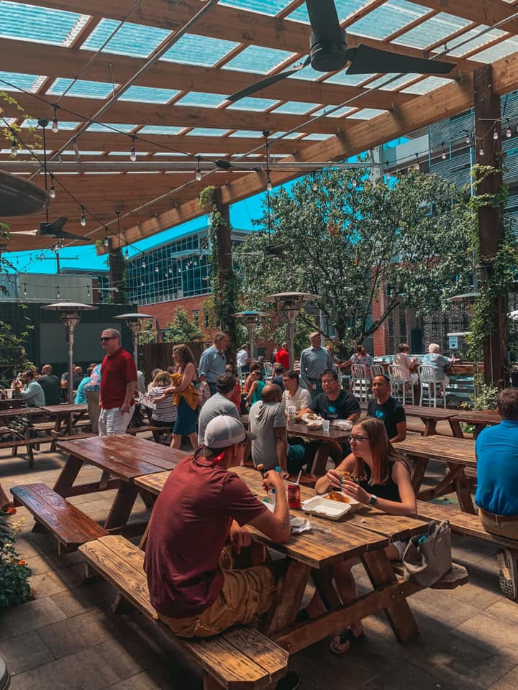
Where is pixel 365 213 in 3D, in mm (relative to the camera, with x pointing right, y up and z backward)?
(2991, 3721, -15539)

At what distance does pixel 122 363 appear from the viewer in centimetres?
545

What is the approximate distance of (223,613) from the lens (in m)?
2.11

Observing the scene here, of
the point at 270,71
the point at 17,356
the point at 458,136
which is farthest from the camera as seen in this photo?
the point at 458,136

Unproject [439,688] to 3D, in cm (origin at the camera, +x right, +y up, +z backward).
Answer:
(75, -143, -229)

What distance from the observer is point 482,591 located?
10.4ft

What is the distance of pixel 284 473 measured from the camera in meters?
3.30

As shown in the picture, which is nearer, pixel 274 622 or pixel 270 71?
pixel 274 622

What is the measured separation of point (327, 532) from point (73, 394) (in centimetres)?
996

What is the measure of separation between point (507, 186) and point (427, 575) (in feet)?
22.8

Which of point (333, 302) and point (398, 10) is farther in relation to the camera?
point (333, 302)

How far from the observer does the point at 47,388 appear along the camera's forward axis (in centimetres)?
996

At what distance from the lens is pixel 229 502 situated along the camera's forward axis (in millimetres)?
2084

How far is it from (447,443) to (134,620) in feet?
9.17

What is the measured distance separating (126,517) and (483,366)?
20.0 feet

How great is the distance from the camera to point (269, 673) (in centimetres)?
180

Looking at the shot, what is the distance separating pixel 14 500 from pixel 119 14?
492cm

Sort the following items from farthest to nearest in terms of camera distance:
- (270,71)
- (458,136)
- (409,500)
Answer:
(458,136) > (270,71) > (409,500)

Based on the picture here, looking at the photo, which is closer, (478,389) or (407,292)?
(478,389)

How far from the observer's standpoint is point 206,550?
209cm

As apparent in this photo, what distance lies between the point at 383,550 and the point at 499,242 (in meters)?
6.68

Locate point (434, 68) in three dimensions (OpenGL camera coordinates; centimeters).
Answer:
(141, 222, -442)

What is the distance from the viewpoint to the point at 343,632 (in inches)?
105
